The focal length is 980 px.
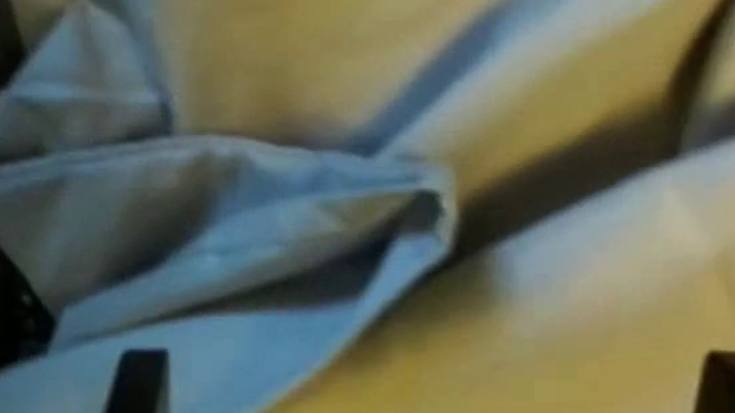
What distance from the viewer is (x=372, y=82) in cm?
26.3

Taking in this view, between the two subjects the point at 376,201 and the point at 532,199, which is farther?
the point at 532,199

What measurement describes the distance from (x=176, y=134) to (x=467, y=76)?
0.077 m

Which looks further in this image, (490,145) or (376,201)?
(490,145)

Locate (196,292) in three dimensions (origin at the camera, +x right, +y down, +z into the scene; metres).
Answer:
(-0.042, 0.021, 0.237)

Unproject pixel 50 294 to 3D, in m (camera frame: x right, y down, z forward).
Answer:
(-0.086, 0.024, 0.258)

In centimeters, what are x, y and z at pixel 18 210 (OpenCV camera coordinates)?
(-9.1, 0.1, 24.7)

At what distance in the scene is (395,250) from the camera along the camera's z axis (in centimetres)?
23.4

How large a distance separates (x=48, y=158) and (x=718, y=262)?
169 mm

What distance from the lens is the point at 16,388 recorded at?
0.763ft

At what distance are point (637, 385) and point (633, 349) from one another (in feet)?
0.040

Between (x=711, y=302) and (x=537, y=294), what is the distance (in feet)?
0.150

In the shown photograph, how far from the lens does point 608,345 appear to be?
0.253 metres

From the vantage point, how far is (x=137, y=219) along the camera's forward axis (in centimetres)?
25.0

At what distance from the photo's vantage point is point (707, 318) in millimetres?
259

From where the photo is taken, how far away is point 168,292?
0.781 feet

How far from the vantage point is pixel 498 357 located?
0.816 feet

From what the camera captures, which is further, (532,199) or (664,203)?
(532,199)

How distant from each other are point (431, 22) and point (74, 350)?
123 millimetres

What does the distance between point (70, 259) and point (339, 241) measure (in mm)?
75

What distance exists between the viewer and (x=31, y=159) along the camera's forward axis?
247 mm
